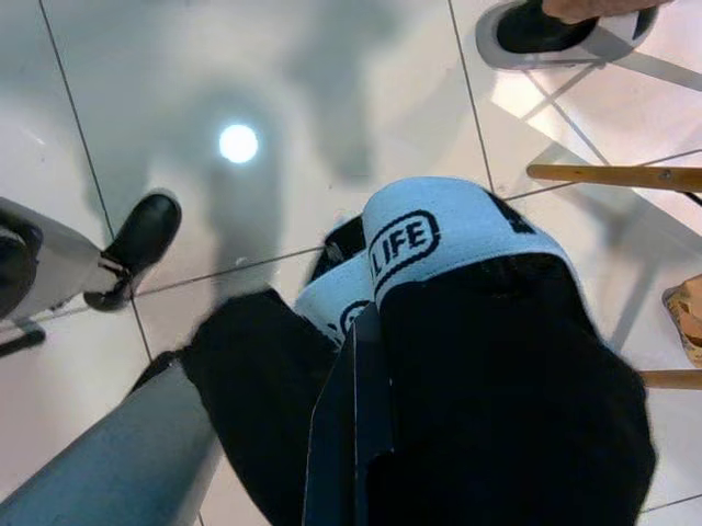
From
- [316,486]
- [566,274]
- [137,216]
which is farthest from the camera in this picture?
[137,216]

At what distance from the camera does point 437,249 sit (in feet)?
0.389

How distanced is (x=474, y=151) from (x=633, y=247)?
12.32 inches

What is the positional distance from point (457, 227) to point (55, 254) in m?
0.391

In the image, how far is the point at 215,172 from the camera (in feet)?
2.221

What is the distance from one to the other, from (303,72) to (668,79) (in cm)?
55.8

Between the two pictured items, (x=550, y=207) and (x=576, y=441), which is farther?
(x=550, y=207)

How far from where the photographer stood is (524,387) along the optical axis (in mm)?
78

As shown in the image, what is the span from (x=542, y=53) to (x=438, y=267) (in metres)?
0.664

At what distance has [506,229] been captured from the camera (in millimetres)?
121

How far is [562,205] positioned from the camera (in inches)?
28.37

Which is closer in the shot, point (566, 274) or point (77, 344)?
point (566, 274)

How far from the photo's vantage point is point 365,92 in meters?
0.681

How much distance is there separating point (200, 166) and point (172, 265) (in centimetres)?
15.8

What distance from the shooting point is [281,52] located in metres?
0.666

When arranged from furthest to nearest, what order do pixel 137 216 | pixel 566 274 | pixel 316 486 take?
pixel 137 216 > pixel 566 274 > pixel 316 486

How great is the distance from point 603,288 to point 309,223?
0.501 m

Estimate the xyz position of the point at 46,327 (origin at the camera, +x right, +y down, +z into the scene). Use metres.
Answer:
(-0.458, 0.107, 0.674)

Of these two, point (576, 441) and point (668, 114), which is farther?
point (668, 114)

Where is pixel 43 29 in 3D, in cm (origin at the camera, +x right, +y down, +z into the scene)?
(-43.9, -32.6, 64.4)

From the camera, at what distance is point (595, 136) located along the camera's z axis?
71.5 cm

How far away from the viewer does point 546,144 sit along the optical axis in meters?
0.708

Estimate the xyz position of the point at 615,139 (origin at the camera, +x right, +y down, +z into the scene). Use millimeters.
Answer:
(428, -188, 717)
